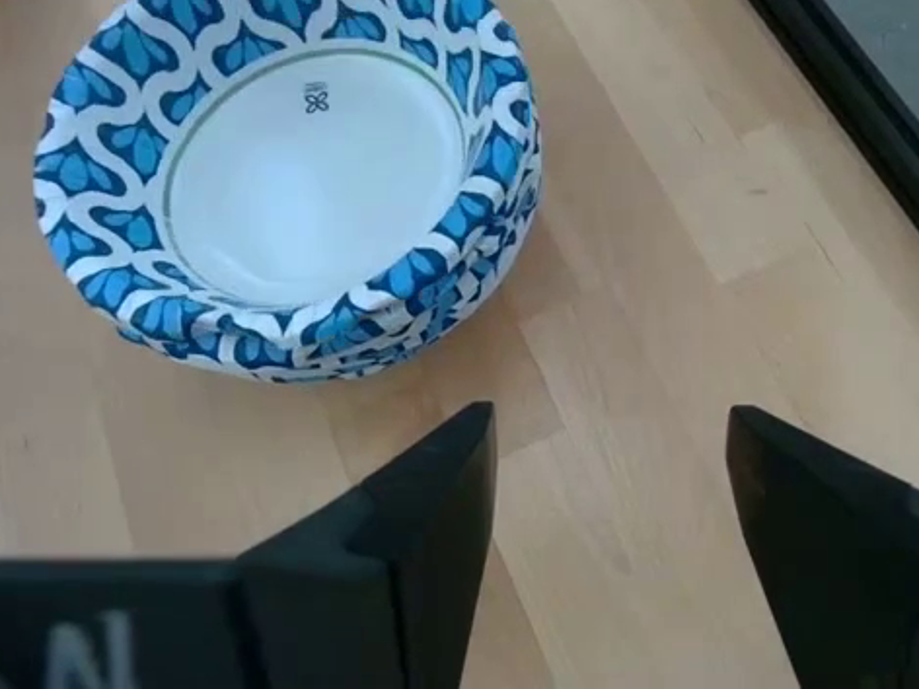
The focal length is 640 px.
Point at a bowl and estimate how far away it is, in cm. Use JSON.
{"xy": [285, 185], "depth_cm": 27.4}
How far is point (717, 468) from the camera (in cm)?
26.9
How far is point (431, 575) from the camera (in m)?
0.07
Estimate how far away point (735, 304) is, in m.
0.29
